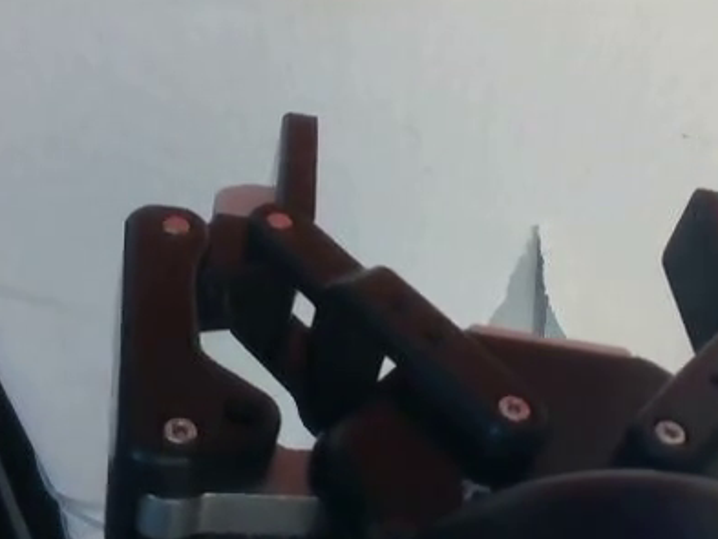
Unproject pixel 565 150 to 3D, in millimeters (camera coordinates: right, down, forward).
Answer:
(118, -68, 638)

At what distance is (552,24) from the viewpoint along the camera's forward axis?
581 millimetres

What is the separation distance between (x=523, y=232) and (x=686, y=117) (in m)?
0.118

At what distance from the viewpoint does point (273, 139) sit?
63.7cm

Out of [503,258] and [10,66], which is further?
[503,258]

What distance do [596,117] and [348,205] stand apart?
0.504 ft

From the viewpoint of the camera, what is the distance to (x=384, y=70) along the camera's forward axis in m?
0.601

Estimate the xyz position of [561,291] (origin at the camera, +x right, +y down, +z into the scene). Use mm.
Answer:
(131, 14, 719)

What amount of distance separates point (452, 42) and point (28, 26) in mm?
220

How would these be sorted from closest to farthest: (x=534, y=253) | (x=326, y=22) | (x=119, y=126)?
(x=326, y=22)
(x=119, y=126)
(x=534, y=253)

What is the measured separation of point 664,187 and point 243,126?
0.247 m

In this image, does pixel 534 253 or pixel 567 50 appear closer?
pixel 567 50

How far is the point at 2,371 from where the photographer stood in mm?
785

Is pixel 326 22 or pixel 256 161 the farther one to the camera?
pixel 256 161

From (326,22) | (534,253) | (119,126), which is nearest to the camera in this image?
(326,22)

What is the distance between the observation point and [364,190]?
2.172ft

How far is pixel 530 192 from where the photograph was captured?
66.1cm

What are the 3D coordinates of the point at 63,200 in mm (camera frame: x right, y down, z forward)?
(-178, -41, 673)

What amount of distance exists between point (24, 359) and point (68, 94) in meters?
0.238

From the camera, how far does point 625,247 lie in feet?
2.269

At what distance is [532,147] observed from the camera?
2.088 feet

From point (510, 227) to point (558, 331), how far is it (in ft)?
0.282

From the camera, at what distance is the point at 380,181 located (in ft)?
2.157
